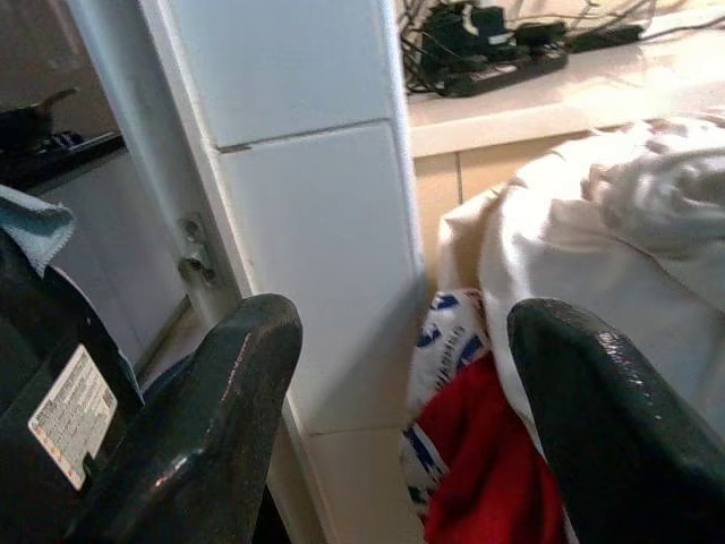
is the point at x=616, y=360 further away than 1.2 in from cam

yes

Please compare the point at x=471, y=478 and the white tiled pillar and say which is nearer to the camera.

That would be the point at x=471, y=478.

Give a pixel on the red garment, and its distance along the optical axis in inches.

x=487, y=476, 9 in

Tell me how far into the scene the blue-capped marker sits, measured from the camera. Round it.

The camera can't see the blue-capped marker from here.

